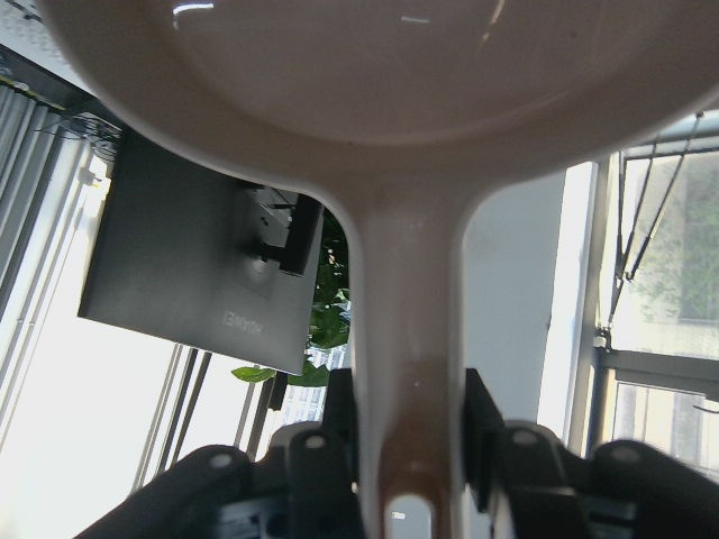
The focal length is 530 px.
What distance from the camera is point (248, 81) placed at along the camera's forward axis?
0.623 feet

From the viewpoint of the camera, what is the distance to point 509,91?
18.5 centimetres

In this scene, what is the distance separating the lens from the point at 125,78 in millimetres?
162

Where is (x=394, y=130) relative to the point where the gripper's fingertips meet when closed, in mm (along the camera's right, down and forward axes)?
(-2, -88, 31)

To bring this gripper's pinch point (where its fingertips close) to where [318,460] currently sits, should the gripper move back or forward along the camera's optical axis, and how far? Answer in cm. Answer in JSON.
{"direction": "back", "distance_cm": 6.2}

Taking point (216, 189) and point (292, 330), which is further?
point (292, 330)

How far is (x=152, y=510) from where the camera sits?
85 mm

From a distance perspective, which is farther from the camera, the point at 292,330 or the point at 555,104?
the point at 292,330

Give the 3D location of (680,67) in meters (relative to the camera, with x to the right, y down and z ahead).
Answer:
(0.092, -0.059, 0.155)

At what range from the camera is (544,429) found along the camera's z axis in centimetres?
11.2

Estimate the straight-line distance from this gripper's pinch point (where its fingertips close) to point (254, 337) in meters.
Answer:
0.71

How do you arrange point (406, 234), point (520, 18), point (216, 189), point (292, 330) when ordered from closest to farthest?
point (406, 234), point (520, 18), point (216, 189), point (292, 330)

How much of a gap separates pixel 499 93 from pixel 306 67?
6.9 cm

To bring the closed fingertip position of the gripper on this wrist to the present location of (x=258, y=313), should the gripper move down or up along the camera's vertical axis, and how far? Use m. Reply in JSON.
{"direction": "down", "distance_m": 0.036}

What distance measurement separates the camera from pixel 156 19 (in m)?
0.18

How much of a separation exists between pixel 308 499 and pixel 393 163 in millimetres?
101

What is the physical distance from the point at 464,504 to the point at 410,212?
7.8 cm

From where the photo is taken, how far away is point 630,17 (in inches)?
6.89

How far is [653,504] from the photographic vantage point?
0.306ft

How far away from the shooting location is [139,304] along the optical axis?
2.114ft

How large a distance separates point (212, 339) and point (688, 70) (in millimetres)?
707

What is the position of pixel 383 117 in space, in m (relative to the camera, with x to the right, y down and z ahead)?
(0.005, -0.054, 0.190)

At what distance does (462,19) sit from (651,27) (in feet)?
0.20

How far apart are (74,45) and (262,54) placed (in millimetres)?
61

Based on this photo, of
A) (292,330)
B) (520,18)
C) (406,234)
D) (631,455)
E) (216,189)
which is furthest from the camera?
(292,330)

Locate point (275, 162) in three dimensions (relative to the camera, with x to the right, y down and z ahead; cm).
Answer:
(-2.8, -3.2, 16.1)

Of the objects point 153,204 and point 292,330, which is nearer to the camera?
point 153,204
